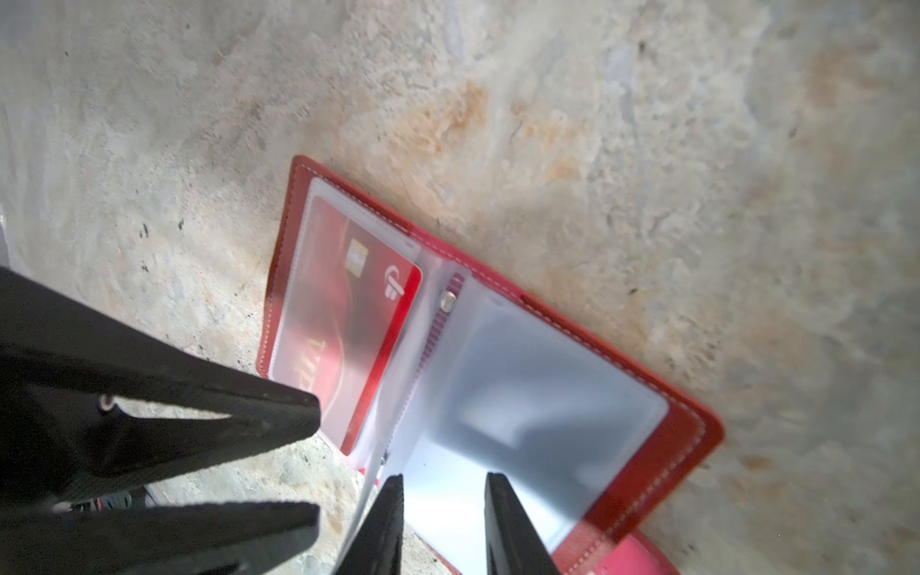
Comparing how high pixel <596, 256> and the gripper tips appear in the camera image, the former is higher.
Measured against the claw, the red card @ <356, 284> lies left.
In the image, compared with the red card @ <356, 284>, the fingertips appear lower.
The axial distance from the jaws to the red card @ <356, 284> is 6.2 cm.
